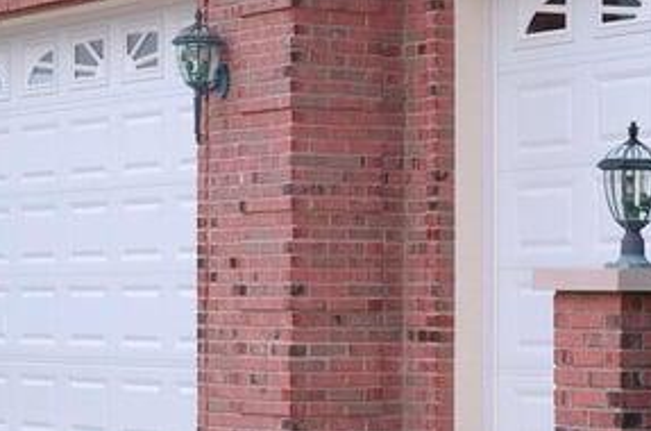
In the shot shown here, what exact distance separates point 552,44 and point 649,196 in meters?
2.97

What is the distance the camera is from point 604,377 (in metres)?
10.5

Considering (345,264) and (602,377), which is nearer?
(602,377)

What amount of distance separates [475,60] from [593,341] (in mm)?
4296

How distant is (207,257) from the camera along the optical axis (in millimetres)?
15102

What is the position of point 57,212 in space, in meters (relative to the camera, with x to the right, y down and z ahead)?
(-1.85, -0.02, 17.29)

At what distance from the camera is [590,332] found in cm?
1061

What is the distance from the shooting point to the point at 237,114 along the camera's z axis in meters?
14.9

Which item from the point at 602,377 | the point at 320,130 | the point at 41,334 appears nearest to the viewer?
the point at 602,377

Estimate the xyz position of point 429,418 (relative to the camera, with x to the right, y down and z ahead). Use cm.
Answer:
(60, 117, 1455)

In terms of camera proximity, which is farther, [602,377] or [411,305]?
[411,305]

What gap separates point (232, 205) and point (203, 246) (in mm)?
402

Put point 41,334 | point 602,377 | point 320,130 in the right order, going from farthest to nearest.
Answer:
point 41,334 → point 320,130 → point 602,377

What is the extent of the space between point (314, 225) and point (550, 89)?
61.3 inches

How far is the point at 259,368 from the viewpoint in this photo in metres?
14.6

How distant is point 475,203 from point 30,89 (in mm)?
4248

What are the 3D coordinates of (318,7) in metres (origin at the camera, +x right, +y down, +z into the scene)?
(-0.04, -1.20, 14.47)

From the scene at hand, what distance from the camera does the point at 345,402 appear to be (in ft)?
47.8

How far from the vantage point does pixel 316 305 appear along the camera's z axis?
14.5 metres

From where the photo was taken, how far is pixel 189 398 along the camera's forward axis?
52.3 ft

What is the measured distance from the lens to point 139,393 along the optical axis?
16.5 metres

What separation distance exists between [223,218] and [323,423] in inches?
55.6
